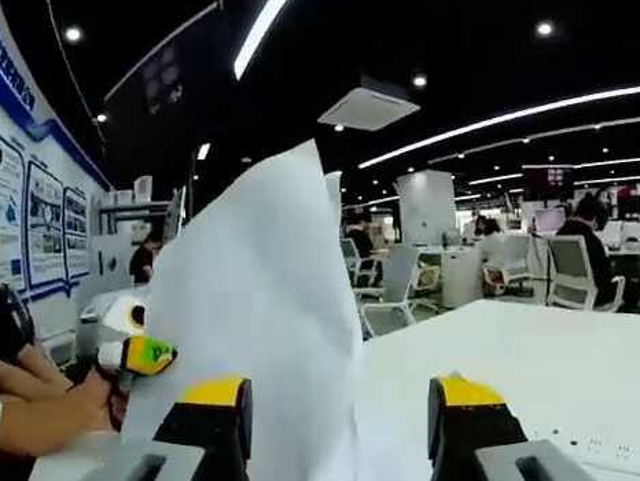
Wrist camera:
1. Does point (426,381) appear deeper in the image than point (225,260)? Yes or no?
Yes
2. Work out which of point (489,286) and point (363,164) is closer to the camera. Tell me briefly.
Point (489,286), it seems.
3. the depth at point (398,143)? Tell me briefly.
Roughly 4.92 m.
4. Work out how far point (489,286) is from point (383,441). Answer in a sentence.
It's about 3.55 m.
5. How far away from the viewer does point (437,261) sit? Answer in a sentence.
That's 3.59 m.
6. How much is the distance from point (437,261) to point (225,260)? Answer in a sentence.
My estimate is 3.78 m.
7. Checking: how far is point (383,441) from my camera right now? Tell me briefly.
Approximately 0.28 m.
